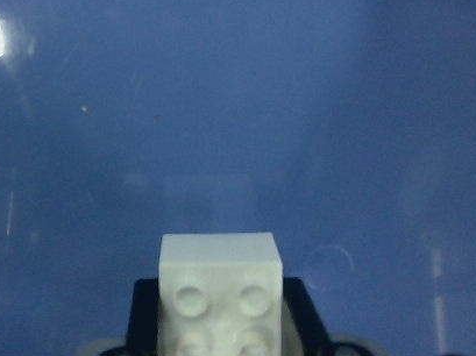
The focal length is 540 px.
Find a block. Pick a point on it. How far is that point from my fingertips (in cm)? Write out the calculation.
Where the fingertips would meet: pixel (217, 312), depth: about 16.0 cm
Block: pixel (220, 279), depth: about 14.4 cm
Forward = object depth - fingertip depth = 14.4 - 16.0 = -1.6 cm
Right of the fingertips: about 0.0 cm
Down from the fingertips: about -1.4 cm
Total distance = sqrt(forward^2 + right^2 + down^2) = sqrt((-1.6)^2 + 0.0^2 + (-1.4)^2) = 2.1 cm
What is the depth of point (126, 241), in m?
0.175
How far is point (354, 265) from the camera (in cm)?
17.7
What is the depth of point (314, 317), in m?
0.132
